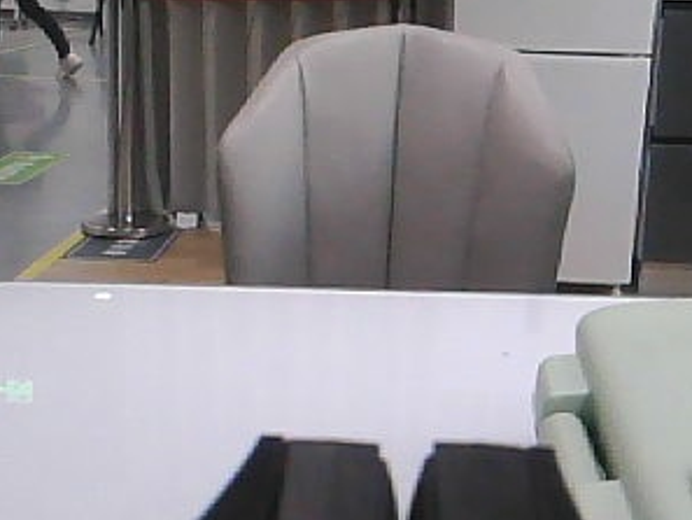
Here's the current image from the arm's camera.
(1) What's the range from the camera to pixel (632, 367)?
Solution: 1.6 feet
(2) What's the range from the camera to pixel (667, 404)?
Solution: 1.5 feet
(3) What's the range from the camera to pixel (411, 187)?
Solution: 5.4 feet
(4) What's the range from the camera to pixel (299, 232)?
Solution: 5.4 feet
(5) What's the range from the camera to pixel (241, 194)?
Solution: 5.1 feet
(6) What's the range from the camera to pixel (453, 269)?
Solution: 5.4 feet
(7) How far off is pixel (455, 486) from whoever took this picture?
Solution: 0.3 feet
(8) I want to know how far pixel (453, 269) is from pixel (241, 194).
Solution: 1.1 feet
